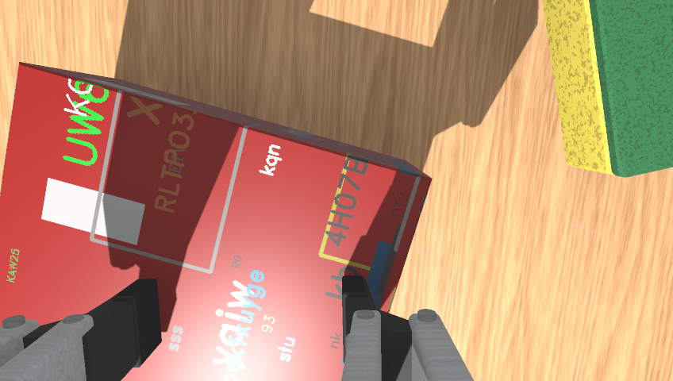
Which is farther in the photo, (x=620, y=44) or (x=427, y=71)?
(x=427, y=71)

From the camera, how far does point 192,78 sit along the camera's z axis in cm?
19.0

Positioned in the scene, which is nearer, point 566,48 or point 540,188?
point 566,48

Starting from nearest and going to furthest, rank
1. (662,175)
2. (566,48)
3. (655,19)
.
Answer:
1. (655,19)
2. (566,48)
3. (662,175)

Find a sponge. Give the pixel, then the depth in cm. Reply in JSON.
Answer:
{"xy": [613, 82], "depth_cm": 14.8}

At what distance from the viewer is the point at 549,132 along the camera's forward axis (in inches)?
7.52

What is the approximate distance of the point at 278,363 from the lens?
14.6 centimetres

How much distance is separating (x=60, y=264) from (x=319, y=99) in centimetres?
11.7

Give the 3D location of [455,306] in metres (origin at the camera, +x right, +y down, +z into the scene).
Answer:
(0.057, 0.056, 0.206)

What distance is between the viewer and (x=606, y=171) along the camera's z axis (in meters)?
0.162

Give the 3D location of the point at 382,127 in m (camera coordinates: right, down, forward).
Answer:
(0.021, -0.028, 0.192)

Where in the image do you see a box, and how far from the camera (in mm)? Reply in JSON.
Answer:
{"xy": [196, 225], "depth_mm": 139}

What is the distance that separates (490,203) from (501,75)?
57 millimetres

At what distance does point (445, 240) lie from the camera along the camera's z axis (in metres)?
0.200

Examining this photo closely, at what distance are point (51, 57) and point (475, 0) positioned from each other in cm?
18.8

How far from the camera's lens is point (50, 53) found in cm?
19.0

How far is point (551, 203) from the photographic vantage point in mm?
196

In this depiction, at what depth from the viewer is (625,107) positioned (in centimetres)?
15.0

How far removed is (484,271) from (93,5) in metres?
0.214
